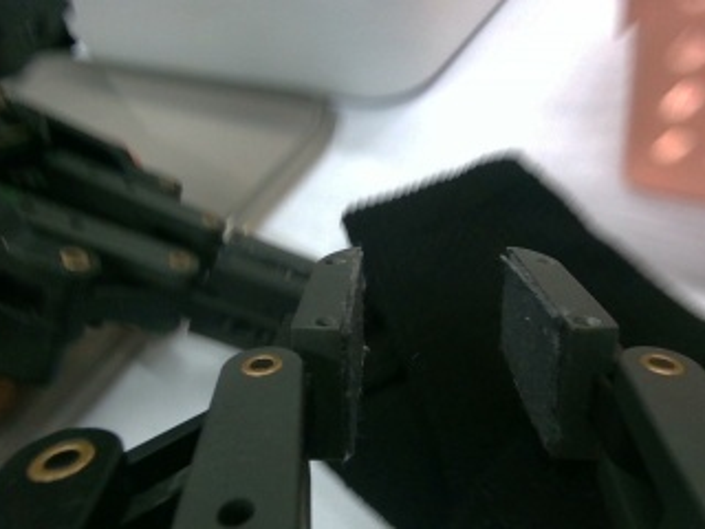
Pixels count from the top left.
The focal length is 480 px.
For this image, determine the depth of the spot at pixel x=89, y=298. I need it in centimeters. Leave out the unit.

10.3

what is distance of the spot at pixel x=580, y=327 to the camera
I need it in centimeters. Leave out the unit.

6.5

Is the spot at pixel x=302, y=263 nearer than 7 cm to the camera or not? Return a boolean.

False

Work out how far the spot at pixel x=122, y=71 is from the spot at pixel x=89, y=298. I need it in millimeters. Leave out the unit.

308

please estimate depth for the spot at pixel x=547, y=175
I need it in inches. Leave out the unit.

6.6

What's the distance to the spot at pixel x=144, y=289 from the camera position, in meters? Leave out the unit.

0.110

